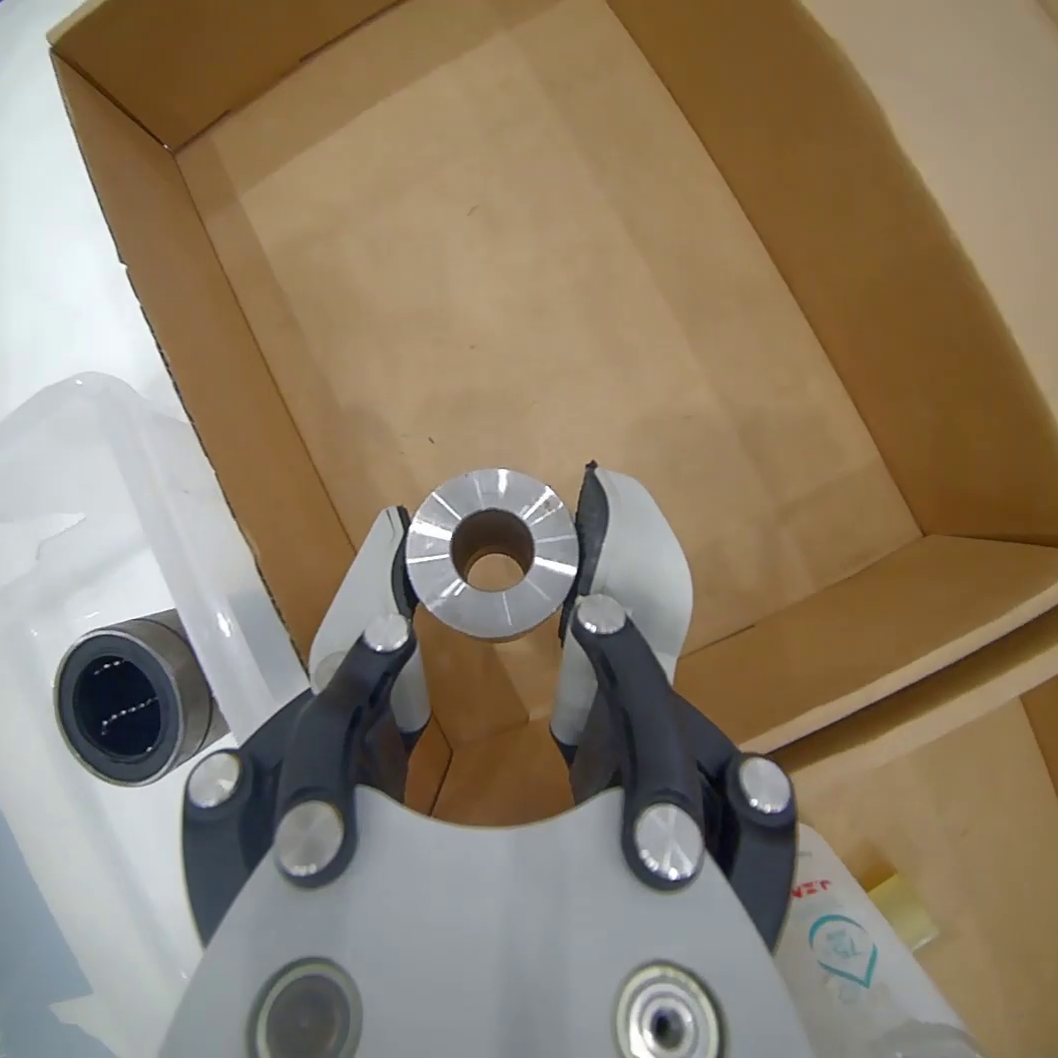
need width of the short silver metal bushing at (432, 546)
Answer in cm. About 3.8 centimeters.
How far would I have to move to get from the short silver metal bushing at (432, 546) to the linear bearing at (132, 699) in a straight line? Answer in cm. Roughly 13.9 centimeters in a straight line.
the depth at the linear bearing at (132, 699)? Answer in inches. The camera is 6.4 inches from the linear bearing at (132, 699).
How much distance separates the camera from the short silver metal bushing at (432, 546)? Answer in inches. The camera is 4.3 inches from the short silver metal bushing at (432, 546).
